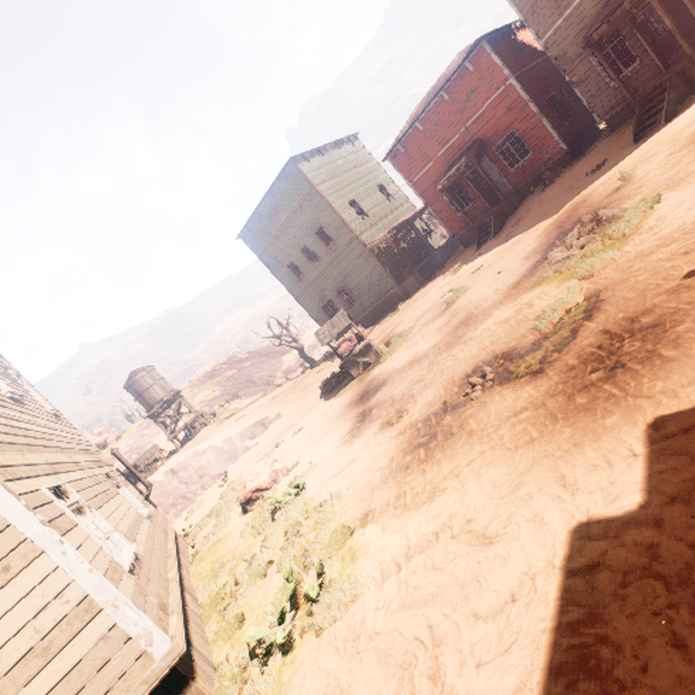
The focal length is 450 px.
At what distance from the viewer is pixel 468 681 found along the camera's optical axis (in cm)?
322

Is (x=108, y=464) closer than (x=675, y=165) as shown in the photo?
No

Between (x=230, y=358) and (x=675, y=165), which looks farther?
(x=230, y=358)

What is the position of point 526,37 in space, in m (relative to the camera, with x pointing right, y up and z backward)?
(8.90, 15.35, -21.80)

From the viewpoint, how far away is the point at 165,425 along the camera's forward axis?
35.9 metres

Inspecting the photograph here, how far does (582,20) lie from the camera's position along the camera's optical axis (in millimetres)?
16389

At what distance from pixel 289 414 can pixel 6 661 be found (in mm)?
18428

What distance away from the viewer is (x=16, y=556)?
4.86m

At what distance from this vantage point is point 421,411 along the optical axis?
8776 millimetres

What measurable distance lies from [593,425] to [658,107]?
578 inches

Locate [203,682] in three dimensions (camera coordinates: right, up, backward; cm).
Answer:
(-167, -394, -552)

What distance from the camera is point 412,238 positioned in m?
32.0

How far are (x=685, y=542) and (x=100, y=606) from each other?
544cm

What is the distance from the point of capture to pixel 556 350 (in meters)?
6.48

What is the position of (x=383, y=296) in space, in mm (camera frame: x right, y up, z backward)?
(2428, 3408, -29915)

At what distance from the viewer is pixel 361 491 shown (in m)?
7.71

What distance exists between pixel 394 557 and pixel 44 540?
371 cm

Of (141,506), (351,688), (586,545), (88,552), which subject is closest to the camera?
(586,545)

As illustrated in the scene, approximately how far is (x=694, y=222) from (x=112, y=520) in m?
10.6

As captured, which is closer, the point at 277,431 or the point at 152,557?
the point at 152,557

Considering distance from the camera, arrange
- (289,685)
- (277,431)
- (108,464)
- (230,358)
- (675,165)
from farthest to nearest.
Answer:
(230,358) > (277,431) > (108,464) > (675,165) > (289,685)

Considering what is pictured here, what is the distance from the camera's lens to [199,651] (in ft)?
21.1

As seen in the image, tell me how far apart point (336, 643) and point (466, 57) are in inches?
909
